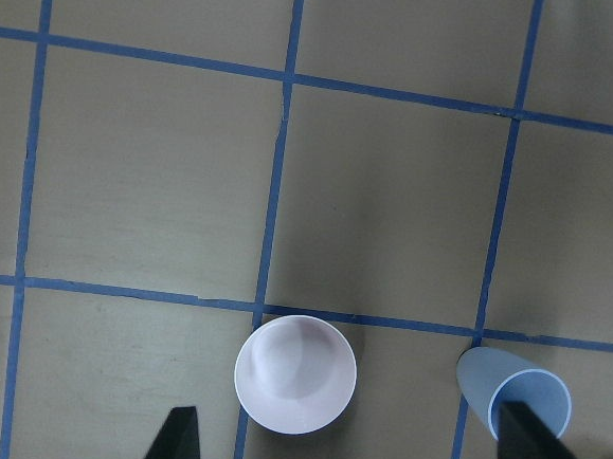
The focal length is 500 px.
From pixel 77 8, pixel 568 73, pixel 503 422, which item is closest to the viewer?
pixel 503 422

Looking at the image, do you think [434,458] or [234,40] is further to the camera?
[434,458]

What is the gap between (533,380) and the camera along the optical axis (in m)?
0.479

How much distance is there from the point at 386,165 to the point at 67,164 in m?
0.323

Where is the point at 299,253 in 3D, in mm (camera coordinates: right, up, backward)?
(-8, -25, -521)

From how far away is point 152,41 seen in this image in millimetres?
491

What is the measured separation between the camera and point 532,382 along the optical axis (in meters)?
0.482

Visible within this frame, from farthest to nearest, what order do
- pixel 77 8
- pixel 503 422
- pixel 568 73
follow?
pixel 568 73 > pixel 77 8 > pixel 503 422

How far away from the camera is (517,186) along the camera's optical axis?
53.1 centimetres

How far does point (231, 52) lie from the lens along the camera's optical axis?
497 mm

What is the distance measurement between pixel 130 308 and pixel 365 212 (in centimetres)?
26.4

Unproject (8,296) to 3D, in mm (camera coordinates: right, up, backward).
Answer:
(-301, -68, -503)

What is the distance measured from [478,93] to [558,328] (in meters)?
0.274

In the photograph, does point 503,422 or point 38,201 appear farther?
point 38,201

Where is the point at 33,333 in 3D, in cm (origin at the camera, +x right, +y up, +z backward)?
(-28.0, -10.7, -50.8)

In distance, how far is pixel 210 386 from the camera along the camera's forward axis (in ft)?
1.724

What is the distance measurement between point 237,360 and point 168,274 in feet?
0.379

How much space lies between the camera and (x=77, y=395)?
20.34 inches

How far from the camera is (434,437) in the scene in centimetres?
54.7

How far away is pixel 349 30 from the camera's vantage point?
1.652 ft

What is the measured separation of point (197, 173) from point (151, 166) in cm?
4.6

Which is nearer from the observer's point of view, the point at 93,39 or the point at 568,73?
the point at 93,39

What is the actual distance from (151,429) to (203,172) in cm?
27.8
